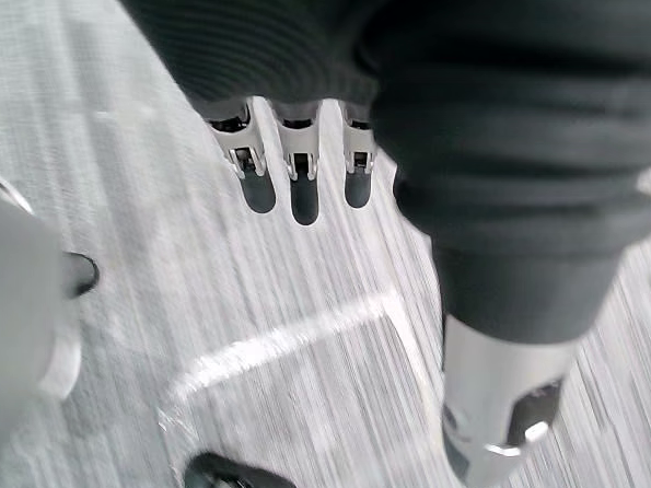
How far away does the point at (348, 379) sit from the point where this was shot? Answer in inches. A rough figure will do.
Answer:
22 in
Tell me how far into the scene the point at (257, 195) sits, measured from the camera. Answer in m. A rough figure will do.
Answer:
0.17 m
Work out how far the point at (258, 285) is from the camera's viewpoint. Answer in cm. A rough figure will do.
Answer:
55 cm
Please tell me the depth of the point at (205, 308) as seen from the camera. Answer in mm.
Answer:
524 mm
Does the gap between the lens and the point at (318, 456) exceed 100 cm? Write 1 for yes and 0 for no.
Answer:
0
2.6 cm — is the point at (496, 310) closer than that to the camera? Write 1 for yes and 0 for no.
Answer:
0
